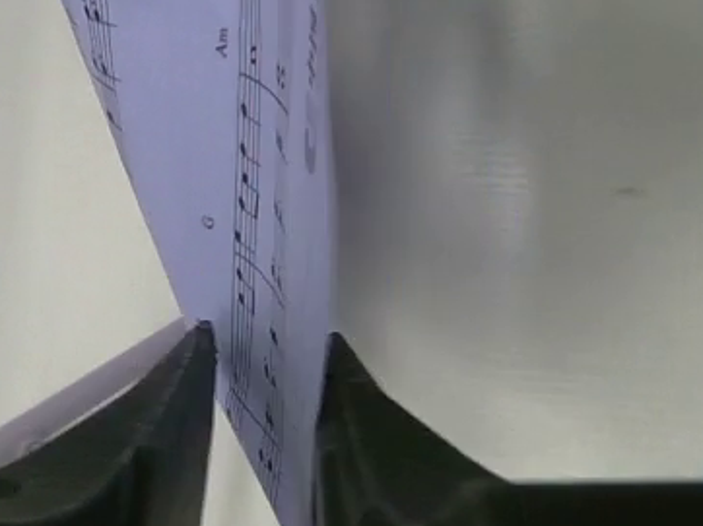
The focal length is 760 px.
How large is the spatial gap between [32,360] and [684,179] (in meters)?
0.367

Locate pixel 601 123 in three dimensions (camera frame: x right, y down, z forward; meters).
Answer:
(0.107, -0.061, 0.336)

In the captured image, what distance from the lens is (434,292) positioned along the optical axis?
1.173 feet

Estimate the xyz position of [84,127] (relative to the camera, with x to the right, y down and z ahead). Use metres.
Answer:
(-0.162, -0.083, 0.450)

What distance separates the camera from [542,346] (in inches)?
13.23

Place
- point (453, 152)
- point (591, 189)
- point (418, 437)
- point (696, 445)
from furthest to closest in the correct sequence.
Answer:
point (453, 152), point (591, 189), point (696, 445), point (418, 437)

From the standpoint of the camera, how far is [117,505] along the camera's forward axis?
0.236 ft

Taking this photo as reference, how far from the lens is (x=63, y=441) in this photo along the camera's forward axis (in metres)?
0.089

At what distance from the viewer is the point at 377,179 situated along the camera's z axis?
373mm

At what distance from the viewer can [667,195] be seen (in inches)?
12.71

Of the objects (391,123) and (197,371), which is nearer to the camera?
(197,371)

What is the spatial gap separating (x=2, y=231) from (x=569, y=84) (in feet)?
1.143

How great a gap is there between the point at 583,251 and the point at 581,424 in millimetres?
73

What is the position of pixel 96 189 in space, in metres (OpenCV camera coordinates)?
(-0.152, -0.044, 0.442)

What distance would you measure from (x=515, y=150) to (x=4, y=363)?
33.0 cm

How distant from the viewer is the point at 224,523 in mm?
388

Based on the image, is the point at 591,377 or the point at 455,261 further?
the point at 455,261

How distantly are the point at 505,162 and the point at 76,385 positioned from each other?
264mm

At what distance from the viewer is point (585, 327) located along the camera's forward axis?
330mm

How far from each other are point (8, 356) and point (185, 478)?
391mm

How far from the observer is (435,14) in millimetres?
369

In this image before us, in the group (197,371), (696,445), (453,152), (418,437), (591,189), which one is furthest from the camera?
(453,152)
